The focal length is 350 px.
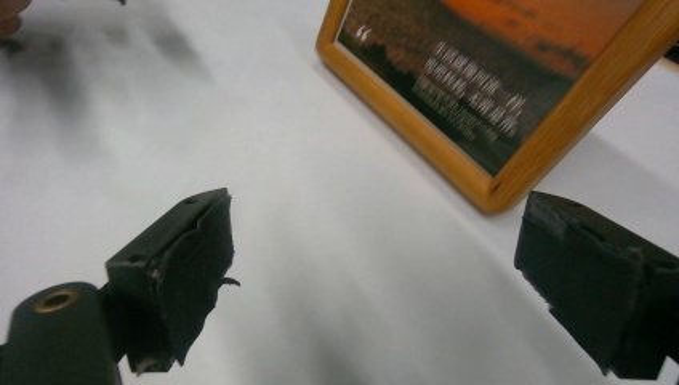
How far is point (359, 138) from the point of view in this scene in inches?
8.37

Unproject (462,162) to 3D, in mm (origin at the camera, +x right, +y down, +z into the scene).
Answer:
(63, -15, 179)

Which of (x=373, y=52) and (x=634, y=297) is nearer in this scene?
(x=634, y=297)

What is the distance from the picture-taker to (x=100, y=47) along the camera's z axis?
0.850 ft

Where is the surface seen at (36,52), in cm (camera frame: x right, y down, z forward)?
(-22.0, -10.2, 25.2)

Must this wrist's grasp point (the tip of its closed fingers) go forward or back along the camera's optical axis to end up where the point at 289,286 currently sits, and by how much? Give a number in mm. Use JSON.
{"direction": "forward", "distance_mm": 43}

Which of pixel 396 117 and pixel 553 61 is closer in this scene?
pixel 553 61

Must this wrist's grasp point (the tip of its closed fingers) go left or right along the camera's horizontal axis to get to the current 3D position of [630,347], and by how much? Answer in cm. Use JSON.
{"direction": "right", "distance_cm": 4.5}

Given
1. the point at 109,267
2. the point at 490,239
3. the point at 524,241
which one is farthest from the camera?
the point at 490,239

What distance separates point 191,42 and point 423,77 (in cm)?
18.6

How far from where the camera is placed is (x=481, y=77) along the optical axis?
16.7cm

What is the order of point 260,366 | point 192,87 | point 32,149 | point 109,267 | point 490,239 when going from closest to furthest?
point 109,267
point 260,366
point 490,239
point 32,149
point 192,87

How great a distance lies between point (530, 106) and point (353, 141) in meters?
0.096

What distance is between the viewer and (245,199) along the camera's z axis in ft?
0.598

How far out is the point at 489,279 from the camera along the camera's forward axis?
161mm

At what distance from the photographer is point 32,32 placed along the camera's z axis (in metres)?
0.266

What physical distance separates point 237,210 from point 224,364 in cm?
7.2

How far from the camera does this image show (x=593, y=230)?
2.78 inches

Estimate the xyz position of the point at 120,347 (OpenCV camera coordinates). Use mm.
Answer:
(-40, 29, 64)

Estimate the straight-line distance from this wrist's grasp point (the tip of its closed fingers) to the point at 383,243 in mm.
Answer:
62

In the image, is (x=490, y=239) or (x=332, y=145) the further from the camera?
(x=332, y=145)

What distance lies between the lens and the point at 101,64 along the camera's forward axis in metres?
0.247

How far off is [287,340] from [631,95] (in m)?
0.290

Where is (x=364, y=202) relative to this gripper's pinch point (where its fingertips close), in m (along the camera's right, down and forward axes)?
(0.005, -0.001, 0.072)

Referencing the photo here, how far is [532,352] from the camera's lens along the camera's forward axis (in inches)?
5.62

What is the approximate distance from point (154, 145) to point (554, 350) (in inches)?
8.90

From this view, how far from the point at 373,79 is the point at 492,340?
15.7cm
